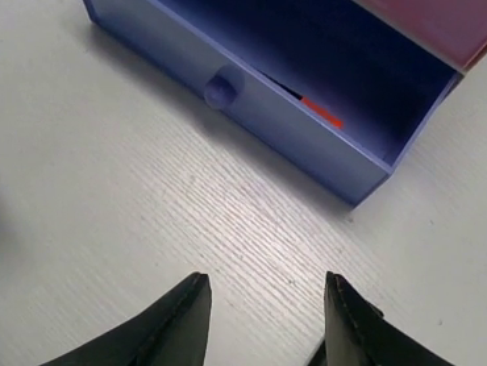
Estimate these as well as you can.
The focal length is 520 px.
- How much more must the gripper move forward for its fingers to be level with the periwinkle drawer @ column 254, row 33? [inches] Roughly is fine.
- roughly 10 in
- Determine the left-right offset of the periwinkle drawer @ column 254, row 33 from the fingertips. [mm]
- left: 20 mm
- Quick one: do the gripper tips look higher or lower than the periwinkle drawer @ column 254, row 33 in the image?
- lower
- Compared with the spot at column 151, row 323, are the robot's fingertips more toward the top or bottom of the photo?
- top
